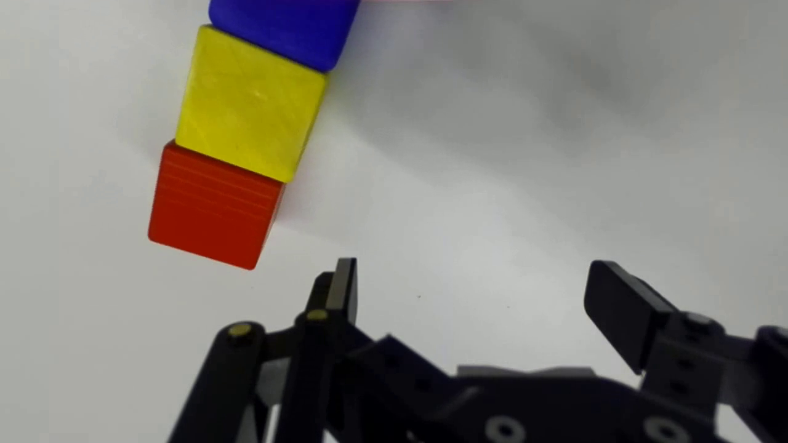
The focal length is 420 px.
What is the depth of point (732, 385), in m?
0.109
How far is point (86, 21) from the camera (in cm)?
19.5
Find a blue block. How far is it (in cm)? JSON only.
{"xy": [299, 28], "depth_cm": 15.6}
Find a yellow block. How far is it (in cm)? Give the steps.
Location: (253, 97)
Endpoints: (187, 83), (311, 127)
Span in pixels = sqrt((311 - 187)^2 + (127 - 83)^2) = 132 px
Physical span: about 5.0 cm
Depth = focal length * physical span / span in pixels = 420 * 5.0 / 132 = 15.9 cm
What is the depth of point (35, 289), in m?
0.261
